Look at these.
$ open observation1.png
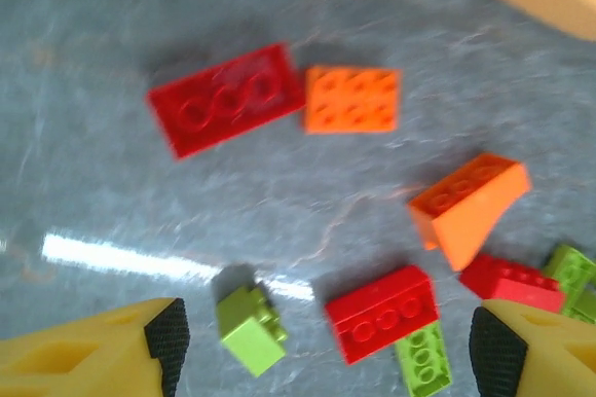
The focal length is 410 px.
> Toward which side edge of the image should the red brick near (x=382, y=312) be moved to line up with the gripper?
left
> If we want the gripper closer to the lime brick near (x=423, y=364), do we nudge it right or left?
right
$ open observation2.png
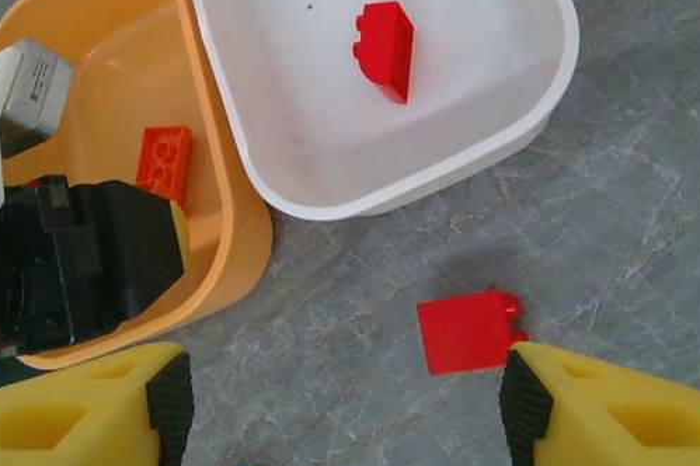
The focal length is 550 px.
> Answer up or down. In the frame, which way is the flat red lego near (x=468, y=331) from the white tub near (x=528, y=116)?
down
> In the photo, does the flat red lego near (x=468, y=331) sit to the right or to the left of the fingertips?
right
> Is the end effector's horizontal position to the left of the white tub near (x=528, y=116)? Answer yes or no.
yes
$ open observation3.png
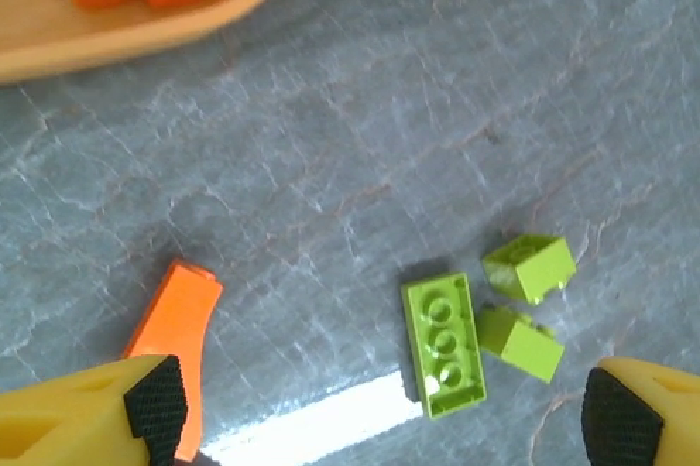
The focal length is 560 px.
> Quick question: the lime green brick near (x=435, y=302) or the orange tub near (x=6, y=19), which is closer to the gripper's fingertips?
lime green brick
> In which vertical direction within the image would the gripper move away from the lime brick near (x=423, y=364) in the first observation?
up
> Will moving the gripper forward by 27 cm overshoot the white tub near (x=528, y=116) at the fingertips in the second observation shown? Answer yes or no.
yes
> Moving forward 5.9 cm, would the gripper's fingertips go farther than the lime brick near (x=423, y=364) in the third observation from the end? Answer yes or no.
no
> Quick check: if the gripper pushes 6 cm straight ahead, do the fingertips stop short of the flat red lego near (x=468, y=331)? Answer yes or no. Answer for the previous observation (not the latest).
yes
